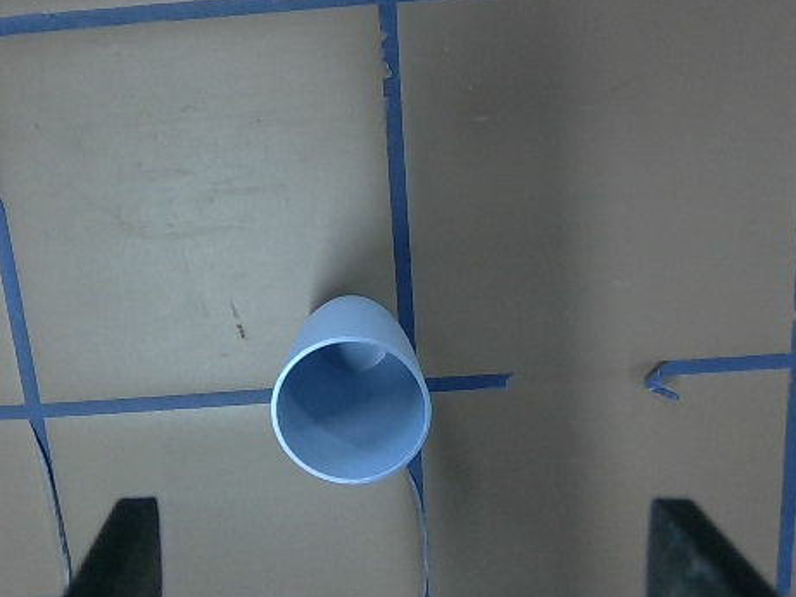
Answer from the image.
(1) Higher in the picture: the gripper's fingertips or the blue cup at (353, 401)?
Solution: the blue cup at (353, 401)
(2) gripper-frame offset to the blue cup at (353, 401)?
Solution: 0.005 metres left / 0.078 metres down / 0.306 metres forward
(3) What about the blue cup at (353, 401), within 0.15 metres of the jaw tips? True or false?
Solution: false
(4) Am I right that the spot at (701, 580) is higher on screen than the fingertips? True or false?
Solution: false
